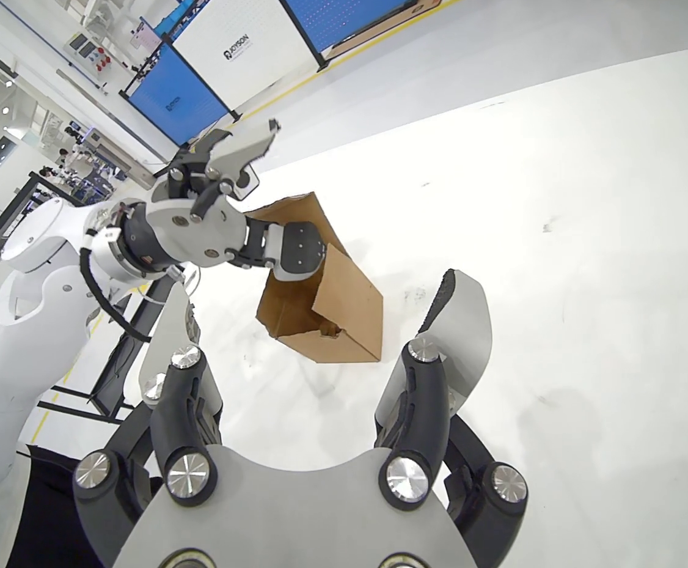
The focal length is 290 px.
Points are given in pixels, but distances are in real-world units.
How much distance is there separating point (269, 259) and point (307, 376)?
17.6cm

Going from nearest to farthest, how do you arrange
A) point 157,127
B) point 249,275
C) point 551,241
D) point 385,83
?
point 551,241 → point 249,275 → point 385,83 → point 157,127

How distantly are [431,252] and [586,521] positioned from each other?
255mm

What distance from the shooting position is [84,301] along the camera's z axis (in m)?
0.242

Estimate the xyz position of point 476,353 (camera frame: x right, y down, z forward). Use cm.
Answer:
(3.5, 1.9, 8.4)

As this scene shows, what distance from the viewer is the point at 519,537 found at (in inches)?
7.93

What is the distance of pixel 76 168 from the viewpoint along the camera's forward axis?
3465 mm

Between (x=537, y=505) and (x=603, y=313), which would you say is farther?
(x=603, y=313)

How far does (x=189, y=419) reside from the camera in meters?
0.064

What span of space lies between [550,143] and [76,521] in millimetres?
1071

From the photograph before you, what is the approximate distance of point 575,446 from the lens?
0.211 metres

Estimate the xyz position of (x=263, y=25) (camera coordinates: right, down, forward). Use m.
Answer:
(-0.713, -2.289, 2.390)

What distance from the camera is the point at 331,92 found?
2346mm

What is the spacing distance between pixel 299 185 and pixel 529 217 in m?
0.416

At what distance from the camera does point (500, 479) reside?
7.1cm

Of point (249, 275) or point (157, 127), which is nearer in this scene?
point (249, 275)

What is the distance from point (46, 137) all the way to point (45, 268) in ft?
19.039

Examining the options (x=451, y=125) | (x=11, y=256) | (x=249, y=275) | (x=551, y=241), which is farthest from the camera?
(x=249, y=275)

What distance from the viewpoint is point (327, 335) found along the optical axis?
28.6cm

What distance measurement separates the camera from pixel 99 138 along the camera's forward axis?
3.020m

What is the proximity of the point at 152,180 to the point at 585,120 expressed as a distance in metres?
4.236

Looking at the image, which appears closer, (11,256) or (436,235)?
(11,256)

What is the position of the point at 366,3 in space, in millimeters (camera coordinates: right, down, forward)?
(192, -2281, 2241)
